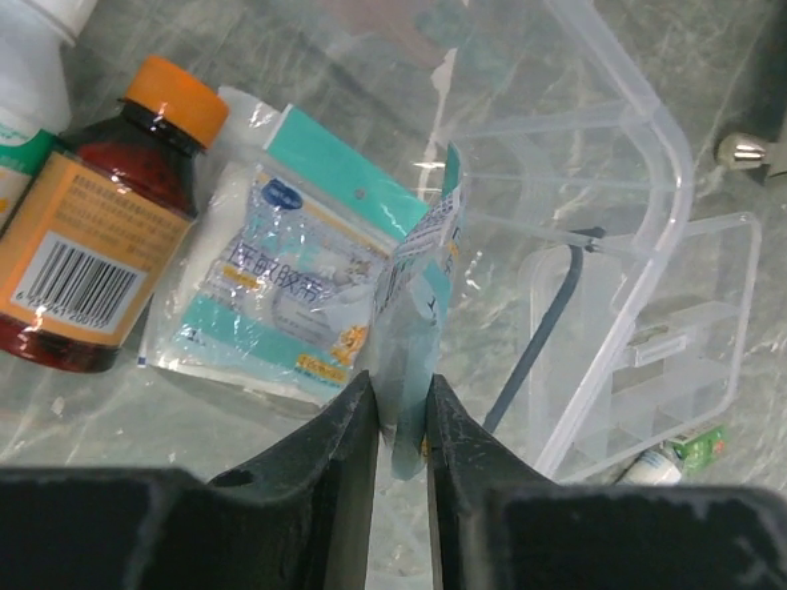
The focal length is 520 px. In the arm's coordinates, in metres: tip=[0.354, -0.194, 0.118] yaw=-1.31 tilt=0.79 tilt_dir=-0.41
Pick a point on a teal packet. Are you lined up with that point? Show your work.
Teal packet: pixel (416, 285)
Where the gripper would land, going straight down: (335, 328)
Gap right in the picture ≈ -0.009 m (measured parallel to the ground, though from here the point appears right of the landing spot)
Gap up in the picture ≈ 0.032 m
Picture right, in the arm's axes = (cos(yaw), sin(yaw)) = (cos(-1.31), sin(-1.31)) = (0.258, -0.966)
Picture up, in the arm's axes = (-sin(yaw), cos(yaw)) = (0.966, 0.258)
Move = gap right * picture right + gap up * picture up = -0.009 * (0.258, -0.966) + 0.032 * (0.966, 0.258) = (0.029, 0.017) m
Target = tip + move = (0.354, -0.194) + (0.029, 0.017) = (0.383, -0.177) m
Distance to move = sqrt(0.029^2 + 0.017^2) = 0.034 m
Lined up (within 0.02 m)? 0.034 >= 0.02, so no
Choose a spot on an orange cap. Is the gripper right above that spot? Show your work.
Orange cap: pixel (164, 87)
Where the gripper would land, going straight down: (335, 328)
Gap right in the picture ≈ -0.052 m
Gap up in the picture ≈ 0.086 m
Picture right, in the arm's axes = (cos(yaw), sin(yaw)) = (cos(-1.31), sin(-1.31)) = (0.258, -0.966)
Picture up, in the arm's axes = (-sin(yaw), cos(yaw)) = (0.966, 0.258)
Move = gap right * picture right + gap up * picture up = -0.052 * (0.258, -0.966) + 0.086 * (0.966, 0.258) = (0.070, 0.072) m
Target = tip + move = (0.354, -0.194) + (0.070, 0.072) = (0.424, -0.122) m
Distance to move = sqrt(0.070^2 + 0.072^2) = 0.100 m
Lined up (within 0.02 m)? 0.100 >= 0.02, so no
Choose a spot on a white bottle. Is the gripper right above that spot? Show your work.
White bottle: pixel (36, 27)
Where the gripper would land, going straight down: (335, 328)
Gap right in the picture ≈ -0.081 m
Gap up in the picture ≈ 0.099 m
Picture right, in the arm's axes = (cos(yaw), sin(yaw)) = (cos(-1.31), sin(-1.31)) = (0.258, -0.966)
Picture up, in the arm's axes = (-sin(yaw), cos(yaw)) = (0.966, 0.258)
Move = gap right * picture right + gap up * picture up = -0.081 * (0.258, -0.966) + 0.099 * (0.966, 0.258) = (0.075, 0.104) m
Target = tip + move = (0.354, -0.194) + (0.075, 0.104) = (0.429, -0.090) m
Distance to move = sqrt(0.075^2 + 0.104^2) = 0.128 m
Lined up (within 0.02 m)? 0.128 >= 0.02, so no
